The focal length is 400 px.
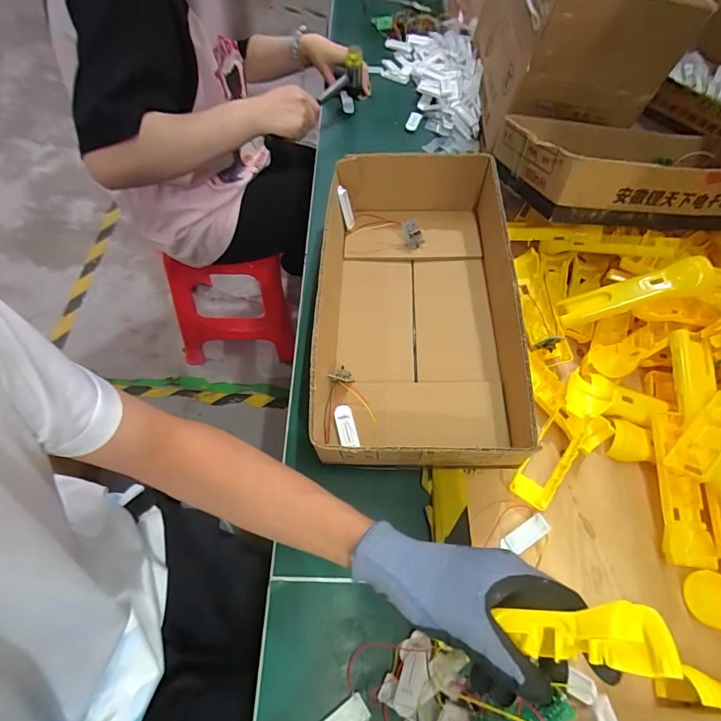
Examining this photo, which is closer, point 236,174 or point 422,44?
point 236,174

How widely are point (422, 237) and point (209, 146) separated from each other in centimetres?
33.9

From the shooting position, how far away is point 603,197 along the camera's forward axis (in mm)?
483

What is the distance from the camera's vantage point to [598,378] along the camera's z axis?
0.490 meters

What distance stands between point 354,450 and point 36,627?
0.262 meters

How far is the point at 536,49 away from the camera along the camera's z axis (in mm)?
579

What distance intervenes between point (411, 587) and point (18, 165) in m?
2.220

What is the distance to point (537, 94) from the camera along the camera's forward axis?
0.635 meters

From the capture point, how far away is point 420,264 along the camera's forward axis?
22.85 inches

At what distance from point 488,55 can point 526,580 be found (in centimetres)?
89.9

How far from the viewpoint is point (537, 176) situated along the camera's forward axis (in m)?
0.515

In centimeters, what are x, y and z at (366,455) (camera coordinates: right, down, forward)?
(0.6, 9.4, 37.7)

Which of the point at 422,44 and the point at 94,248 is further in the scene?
the point at 94,248

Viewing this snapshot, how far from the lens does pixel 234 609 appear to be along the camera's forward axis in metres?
0.440

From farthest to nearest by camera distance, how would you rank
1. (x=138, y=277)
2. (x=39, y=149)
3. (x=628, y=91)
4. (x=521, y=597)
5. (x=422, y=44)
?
(x=39, y=149) > (x=138, y=277) > (x=422, y=44) > (x=628, y=91) > (x=521, y=597)

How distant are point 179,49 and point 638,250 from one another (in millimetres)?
721

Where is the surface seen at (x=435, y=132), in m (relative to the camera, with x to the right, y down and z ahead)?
(0.140, -0.421, 0.768)

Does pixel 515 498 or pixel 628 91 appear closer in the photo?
pixel 515 498

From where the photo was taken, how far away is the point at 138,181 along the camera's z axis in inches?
23.78

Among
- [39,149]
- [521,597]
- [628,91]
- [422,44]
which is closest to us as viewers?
[521,597]

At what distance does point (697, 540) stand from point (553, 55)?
0.633 m

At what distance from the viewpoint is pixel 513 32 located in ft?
2.319

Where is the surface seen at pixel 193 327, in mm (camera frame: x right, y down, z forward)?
(-506, -92, 1204)
